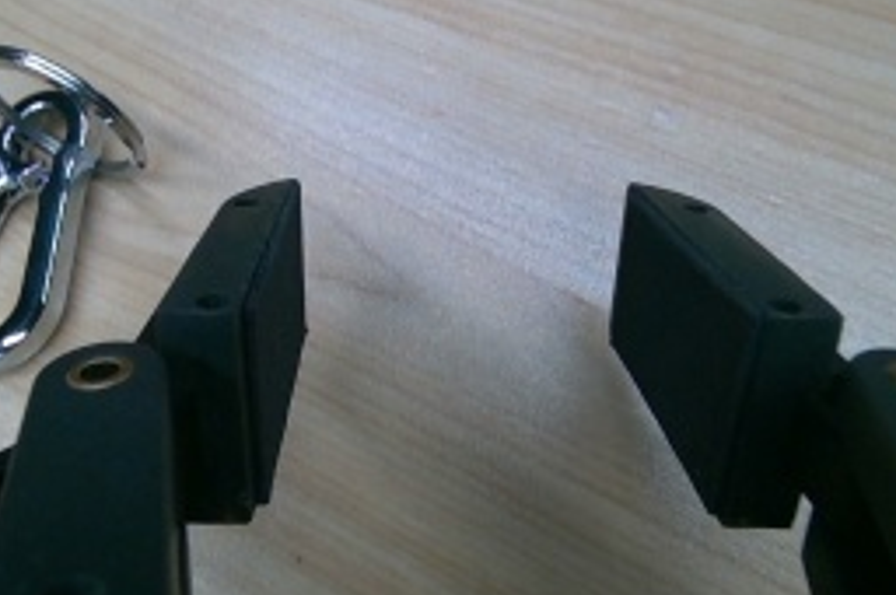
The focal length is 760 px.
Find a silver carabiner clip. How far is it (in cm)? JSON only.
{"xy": [47, 155], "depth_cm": 12.9}
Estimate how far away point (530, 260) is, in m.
0.12
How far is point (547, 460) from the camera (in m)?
0.11
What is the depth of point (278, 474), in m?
0.11
